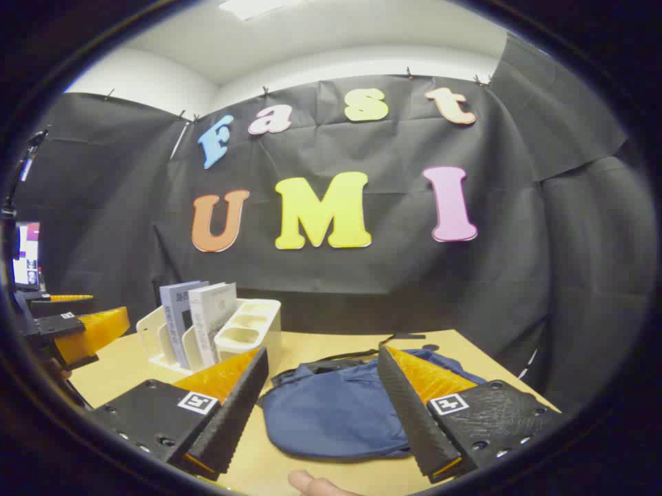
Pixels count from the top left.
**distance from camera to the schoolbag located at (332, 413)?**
0.269 metres

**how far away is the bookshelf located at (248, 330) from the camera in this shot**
0.450 metres

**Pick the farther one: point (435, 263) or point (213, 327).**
Point (435, 263)

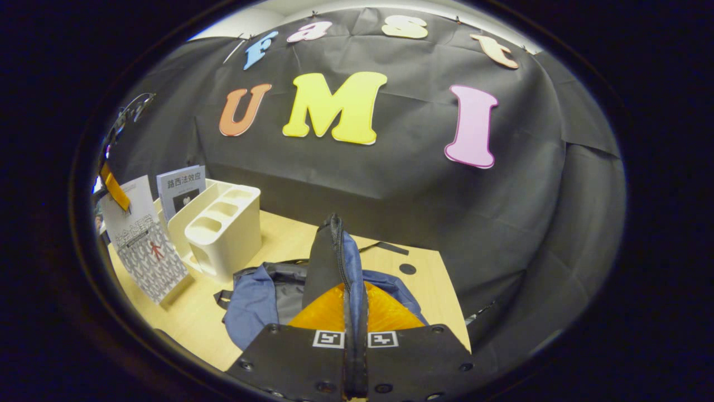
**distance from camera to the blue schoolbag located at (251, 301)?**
0.315 metres

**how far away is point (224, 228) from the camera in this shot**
0.318 metres

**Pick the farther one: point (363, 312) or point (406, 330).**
Point (363, 312)

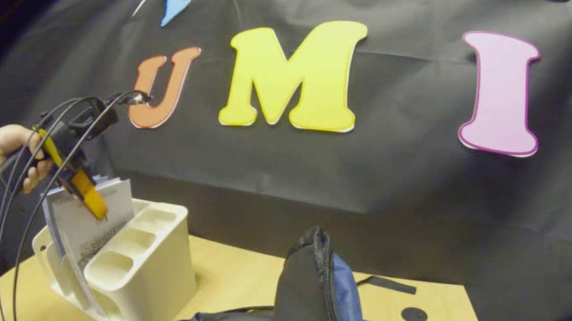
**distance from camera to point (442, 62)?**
0.469 metres

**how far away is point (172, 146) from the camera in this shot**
0.821 metres

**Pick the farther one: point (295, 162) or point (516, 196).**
Point (295, 162)

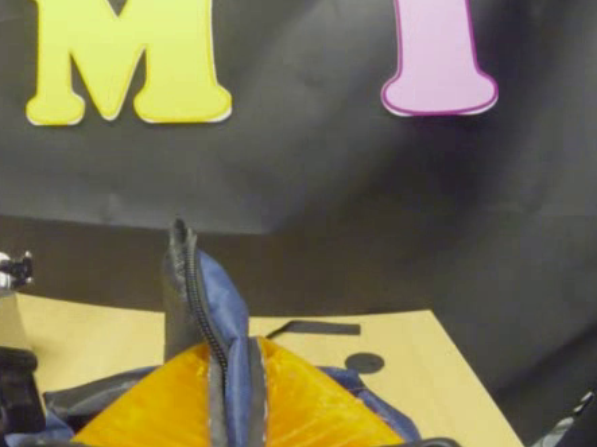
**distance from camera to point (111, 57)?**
0.592 metres

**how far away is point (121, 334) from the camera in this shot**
0.652 metres

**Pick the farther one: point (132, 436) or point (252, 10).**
Point (252, 10)

